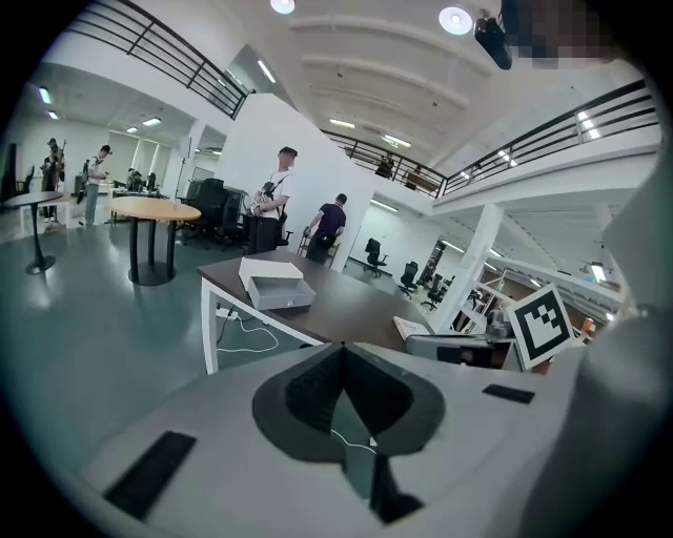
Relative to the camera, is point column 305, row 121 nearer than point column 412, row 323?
No.
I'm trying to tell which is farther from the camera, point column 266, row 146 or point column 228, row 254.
Point column 266, row 146, by depth.
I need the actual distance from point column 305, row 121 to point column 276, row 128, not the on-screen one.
About 0.68m, straight-line.
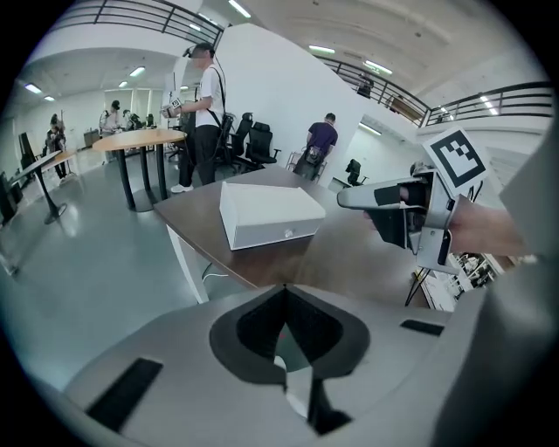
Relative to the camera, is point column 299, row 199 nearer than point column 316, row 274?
No.
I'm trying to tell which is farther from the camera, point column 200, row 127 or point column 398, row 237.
Point column 200, row 127, by depth.
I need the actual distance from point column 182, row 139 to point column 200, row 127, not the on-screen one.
About 0.21m, straight-line.
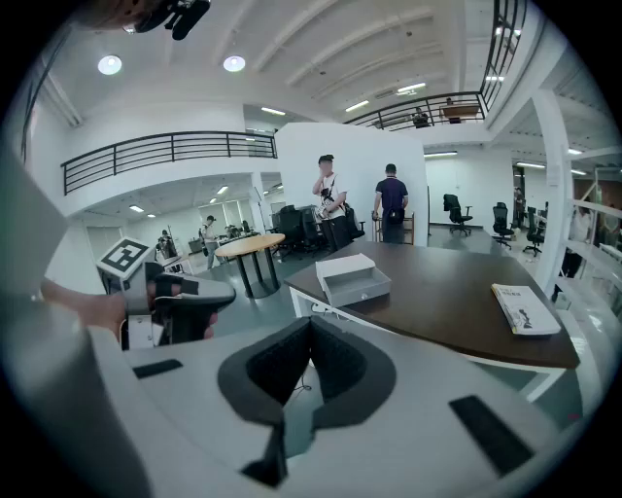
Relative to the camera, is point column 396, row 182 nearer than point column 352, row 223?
Yes.
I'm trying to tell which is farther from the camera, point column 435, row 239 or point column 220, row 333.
Point column 435, row 239, by depth.
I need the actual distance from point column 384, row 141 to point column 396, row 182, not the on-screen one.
About 1.16m, straight-line.
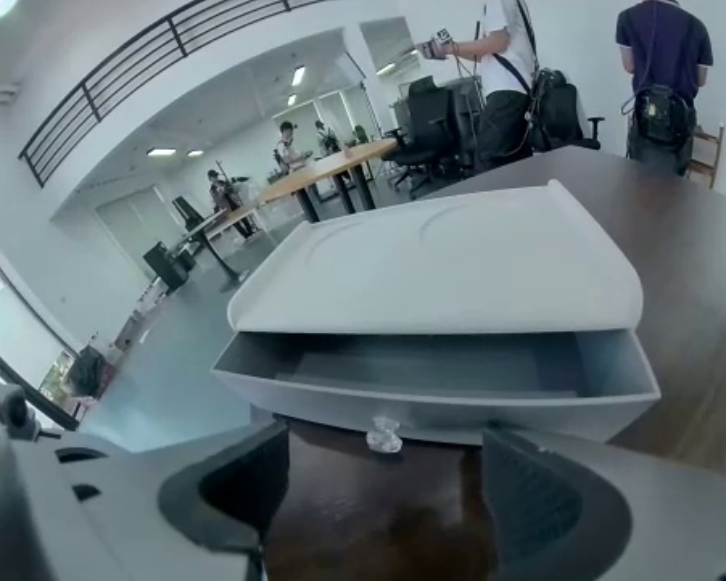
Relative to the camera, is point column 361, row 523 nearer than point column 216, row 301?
Yes.
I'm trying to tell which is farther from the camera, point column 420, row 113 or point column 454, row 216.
Point column 420, row 113, by depth.
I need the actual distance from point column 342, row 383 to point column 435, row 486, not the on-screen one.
About 0.10m, straight-line.
